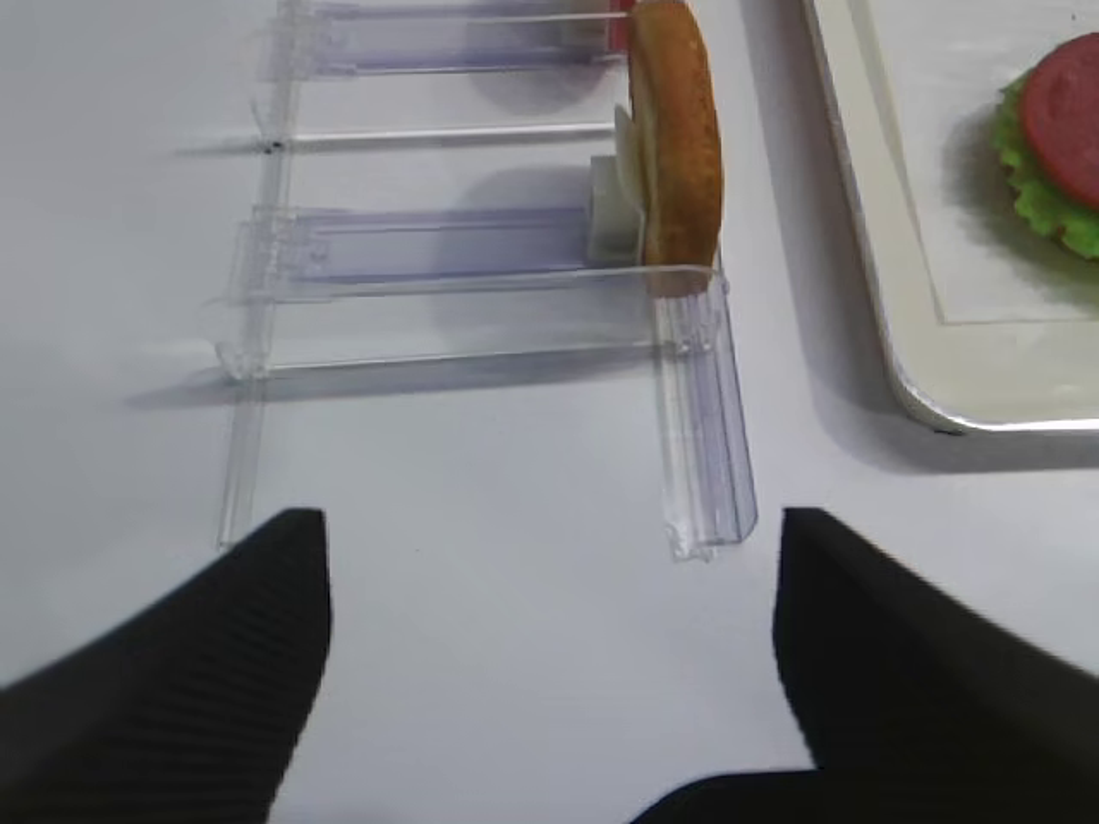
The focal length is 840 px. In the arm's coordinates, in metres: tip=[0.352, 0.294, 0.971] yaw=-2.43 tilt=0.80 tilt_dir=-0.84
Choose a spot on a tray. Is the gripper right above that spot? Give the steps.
Tray: at (986, 309)
Spot straight below the gripper: (563, 672)
Offset right in the picture ≈ 0.163 m
Offset up in the picture ≈ 0.129 m
Picture right, in the arm's axes = (cos(yaw), sin(yaw)) = (cos(-2.43), sin(-2.43)) = (-0.757, -0.653)
Picture up, in the arm's axes = (-sin(yaw), cos(yaw)) = (0.653, -0.757)
Move = offset right × picture right + offset up × picture up = 0.163 × (-0.757, -0.653) + 0.129 × (0.653, -0.757) = (-0.039, -0.204) m
Goal = tip + move = (0.352, 0.294) + (-0.039, -0.204) = (0.313, 0.090) m
Length of the move = √((-0.039)² + (-0.204)²) = 0.208 m
Lined up (within 0.02 m)? 0.208 ≥ 0.02, so no
